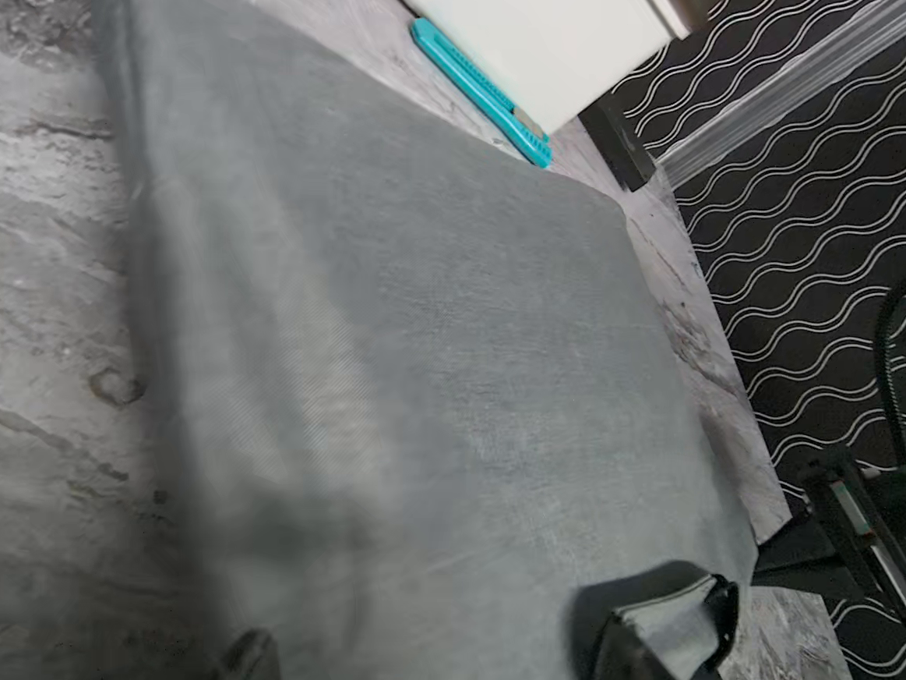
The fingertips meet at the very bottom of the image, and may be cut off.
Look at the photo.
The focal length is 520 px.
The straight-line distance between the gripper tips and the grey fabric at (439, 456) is 2.4 inches.
